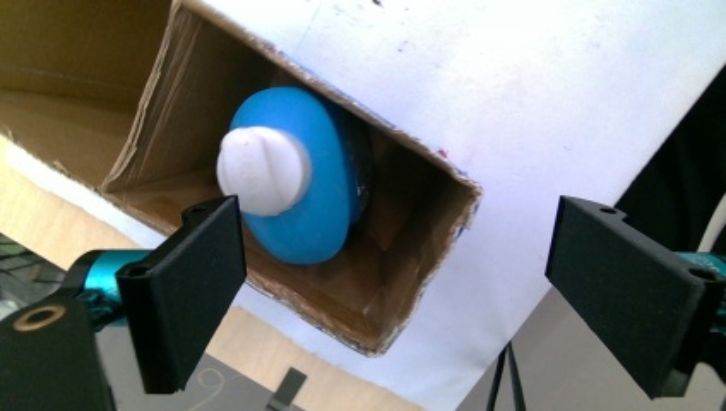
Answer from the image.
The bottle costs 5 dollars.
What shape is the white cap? The white cap is roughly round.
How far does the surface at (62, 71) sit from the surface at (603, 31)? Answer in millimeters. 387 mm
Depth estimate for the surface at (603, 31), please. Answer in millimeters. 289 mm
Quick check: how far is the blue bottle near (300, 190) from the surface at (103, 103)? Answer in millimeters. 226 mm
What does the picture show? A blue bottle with a white cap sits inside an open cardboard compartment, with black gripper fingers on either side of the view.
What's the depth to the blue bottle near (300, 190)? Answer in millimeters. 138 mm
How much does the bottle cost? 5 dollars
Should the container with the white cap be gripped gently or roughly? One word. Gently
